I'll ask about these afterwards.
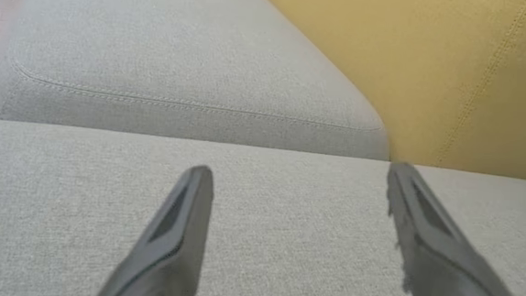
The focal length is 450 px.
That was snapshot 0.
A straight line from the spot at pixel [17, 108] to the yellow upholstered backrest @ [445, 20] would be 23.6 inches long.
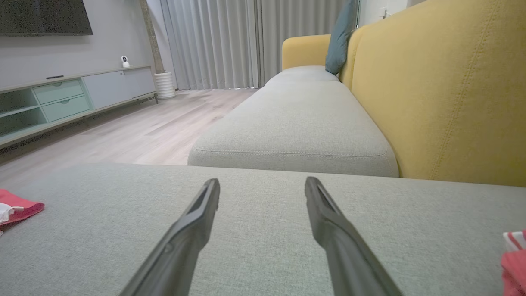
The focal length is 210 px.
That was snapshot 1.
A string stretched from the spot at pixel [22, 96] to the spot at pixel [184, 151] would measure 58.5 inches.
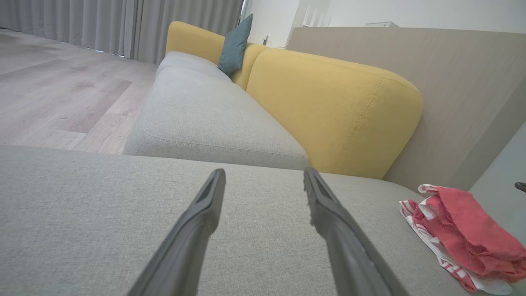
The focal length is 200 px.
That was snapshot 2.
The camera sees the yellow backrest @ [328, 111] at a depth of 28.3 inches.
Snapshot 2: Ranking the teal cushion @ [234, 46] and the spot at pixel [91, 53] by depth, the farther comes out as the spot at pixel [91, 53].
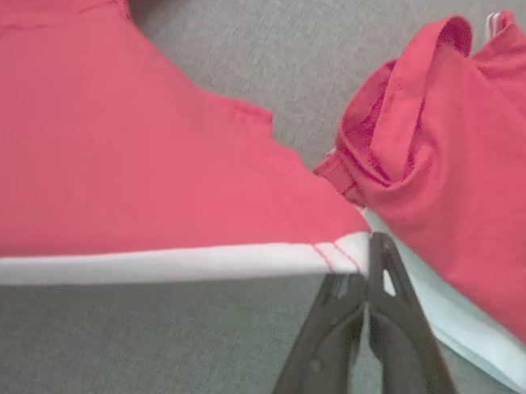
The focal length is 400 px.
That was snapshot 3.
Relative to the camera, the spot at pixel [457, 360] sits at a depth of 7.5 inches.
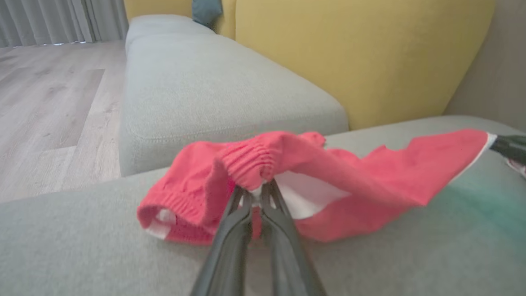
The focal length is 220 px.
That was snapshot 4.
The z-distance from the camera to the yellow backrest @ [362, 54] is 23.0 inches.
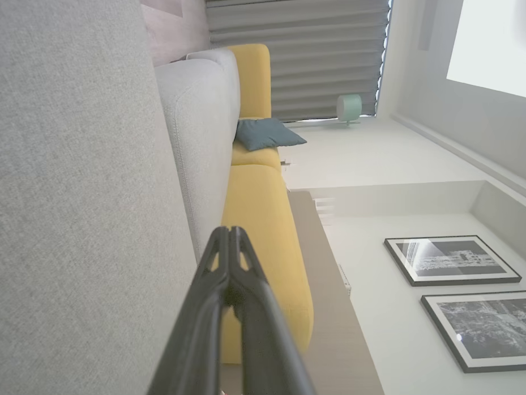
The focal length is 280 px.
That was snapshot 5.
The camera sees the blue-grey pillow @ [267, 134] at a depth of 80.2 inches.
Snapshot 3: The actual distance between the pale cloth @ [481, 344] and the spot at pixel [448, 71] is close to 5.5 inches.
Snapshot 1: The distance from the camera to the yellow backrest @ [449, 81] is 15.1 inches.
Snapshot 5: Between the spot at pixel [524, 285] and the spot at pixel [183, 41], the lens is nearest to the spot at pixel [524, 285].
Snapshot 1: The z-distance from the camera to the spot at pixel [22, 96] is 63.6 inches.
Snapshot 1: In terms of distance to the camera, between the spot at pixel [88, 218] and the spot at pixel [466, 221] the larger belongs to the spot at pixel [88, 218].
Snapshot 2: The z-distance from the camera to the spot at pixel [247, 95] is 48.8 inches.
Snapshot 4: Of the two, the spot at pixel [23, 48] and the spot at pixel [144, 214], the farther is the spot at pixel [23, 48].
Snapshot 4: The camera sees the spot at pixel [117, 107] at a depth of 48.1 inches.
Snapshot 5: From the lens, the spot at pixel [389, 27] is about 134.8 inches away.
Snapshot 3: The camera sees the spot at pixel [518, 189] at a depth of 6.7 inches.
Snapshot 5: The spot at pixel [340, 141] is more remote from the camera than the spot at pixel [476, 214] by 35.9 inches.
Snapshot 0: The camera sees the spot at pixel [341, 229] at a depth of 13.2 inches.
